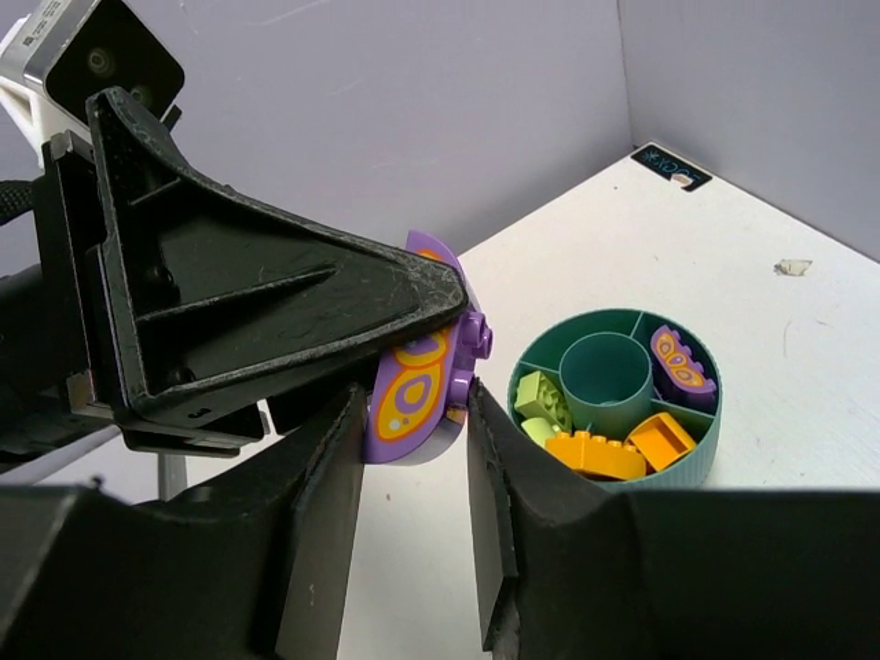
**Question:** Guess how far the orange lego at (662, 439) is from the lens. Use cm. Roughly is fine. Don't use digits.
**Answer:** thirty-six centimetres

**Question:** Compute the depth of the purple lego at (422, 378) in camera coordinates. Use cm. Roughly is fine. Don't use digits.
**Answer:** fourteen centimetres

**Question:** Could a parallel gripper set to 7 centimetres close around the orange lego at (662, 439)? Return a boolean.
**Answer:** true

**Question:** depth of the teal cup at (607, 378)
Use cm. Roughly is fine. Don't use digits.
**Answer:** forty-one centimetres

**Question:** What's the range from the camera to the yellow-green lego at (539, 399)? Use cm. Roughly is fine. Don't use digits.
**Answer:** forty-one centimetres

